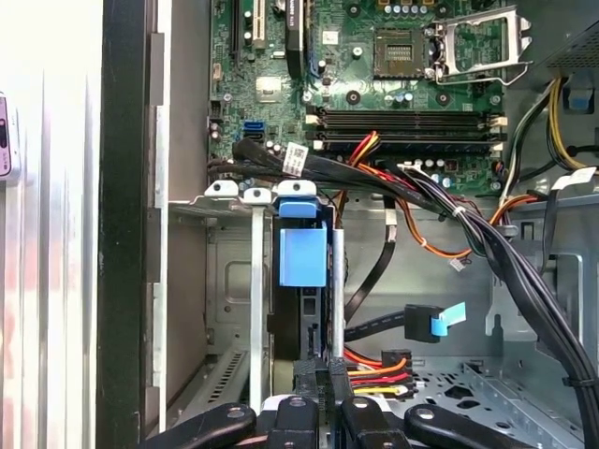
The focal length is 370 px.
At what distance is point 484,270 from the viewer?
12.66 inches

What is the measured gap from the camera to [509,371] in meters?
0.299

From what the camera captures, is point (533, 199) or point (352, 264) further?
point (352, 264)

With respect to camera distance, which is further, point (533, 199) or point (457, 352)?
point (457, 352)

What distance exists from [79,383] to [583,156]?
0.482 meters

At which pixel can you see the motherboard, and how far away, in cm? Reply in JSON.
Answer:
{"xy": [393, 76], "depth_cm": 30.8}

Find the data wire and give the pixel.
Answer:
(426, 323)

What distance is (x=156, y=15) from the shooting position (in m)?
0.160

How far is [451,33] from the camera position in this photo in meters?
0.303

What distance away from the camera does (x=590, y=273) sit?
0.698ft

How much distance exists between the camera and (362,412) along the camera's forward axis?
0.341 feet

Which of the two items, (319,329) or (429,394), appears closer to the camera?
(319,329)

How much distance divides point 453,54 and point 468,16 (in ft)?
0.110

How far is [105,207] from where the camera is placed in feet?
0.498

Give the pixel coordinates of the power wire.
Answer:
(387, 379)

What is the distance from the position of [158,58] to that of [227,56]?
16.8 cm

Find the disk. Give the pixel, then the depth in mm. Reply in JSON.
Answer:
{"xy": [301, 253], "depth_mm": 168}

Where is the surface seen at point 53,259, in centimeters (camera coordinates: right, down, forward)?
(-21.7, 2.8, 32.8)

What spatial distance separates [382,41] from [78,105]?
0.271 meters

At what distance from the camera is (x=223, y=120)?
1.005 ft

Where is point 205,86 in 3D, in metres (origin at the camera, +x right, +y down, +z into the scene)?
(-0.075, -0.115, 0.301)
